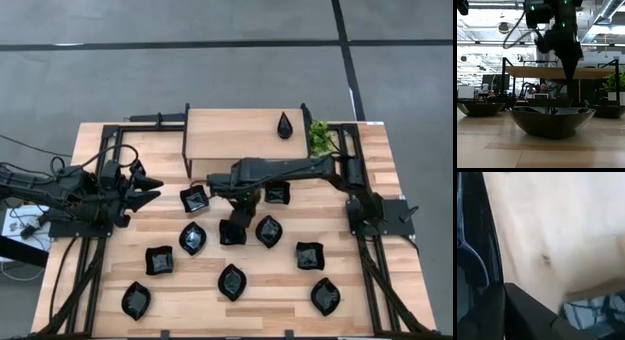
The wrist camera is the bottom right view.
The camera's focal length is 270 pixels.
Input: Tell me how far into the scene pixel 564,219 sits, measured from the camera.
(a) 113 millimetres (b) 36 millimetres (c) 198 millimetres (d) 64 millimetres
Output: c
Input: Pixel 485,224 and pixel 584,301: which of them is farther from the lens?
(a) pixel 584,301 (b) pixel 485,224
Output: a
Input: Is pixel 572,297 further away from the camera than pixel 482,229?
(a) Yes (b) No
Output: a
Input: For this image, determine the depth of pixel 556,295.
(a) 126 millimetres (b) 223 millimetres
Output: b
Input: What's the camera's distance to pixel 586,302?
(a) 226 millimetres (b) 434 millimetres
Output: a
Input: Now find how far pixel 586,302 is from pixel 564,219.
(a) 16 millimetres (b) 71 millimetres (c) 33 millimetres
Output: b
